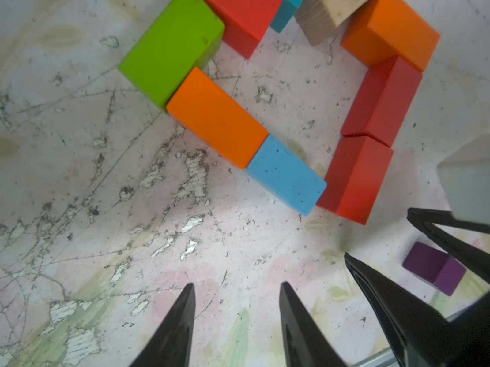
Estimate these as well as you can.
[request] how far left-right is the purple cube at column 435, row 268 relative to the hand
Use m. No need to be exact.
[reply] 0.18 m right.
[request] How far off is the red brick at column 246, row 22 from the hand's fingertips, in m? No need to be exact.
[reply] ~0.14 m.
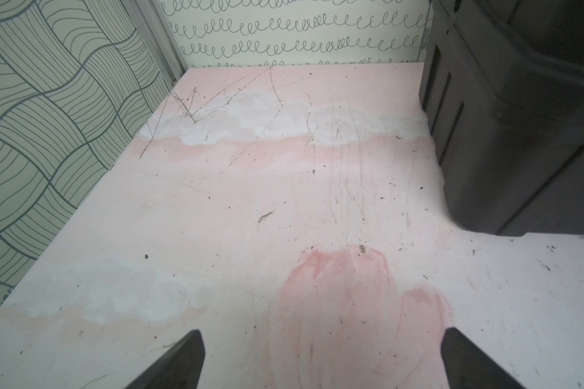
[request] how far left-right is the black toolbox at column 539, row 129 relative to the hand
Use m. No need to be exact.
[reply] 0.10 m right.
